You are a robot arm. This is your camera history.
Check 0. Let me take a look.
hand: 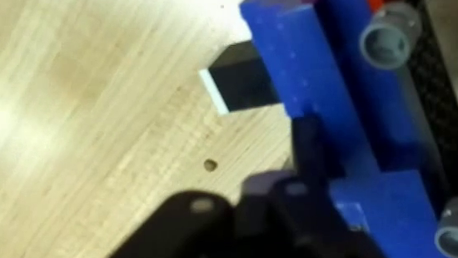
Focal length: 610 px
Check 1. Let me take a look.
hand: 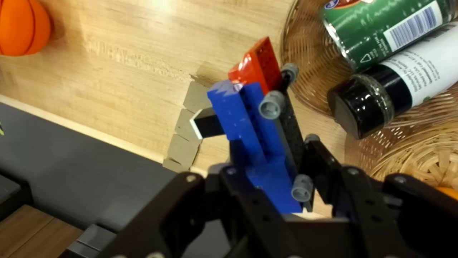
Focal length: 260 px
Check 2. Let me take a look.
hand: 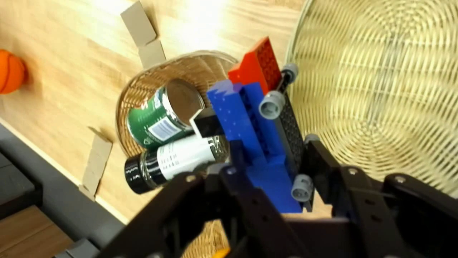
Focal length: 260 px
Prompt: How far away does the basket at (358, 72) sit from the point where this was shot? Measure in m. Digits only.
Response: 0.256

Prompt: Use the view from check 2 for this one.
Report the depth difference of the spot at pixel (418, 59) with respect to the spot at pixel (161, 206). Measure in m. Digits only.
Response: 0.135

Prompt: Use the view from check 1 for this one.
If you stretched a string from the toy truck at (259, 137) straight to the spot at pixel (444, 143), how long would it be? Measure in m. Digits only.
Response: 0.237

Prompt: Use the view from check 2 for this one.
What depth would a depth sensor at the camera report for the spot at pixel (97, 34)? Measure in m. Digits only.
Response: 0.420

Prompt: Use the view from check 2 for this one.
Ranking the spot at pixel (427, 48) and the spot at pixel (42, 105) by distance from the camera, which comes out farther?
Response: spot at pixel (42, 105)

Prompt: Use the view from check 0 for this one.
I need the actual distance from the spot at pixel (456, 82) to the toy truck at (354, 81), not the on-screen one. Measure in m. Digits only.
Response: 0.088

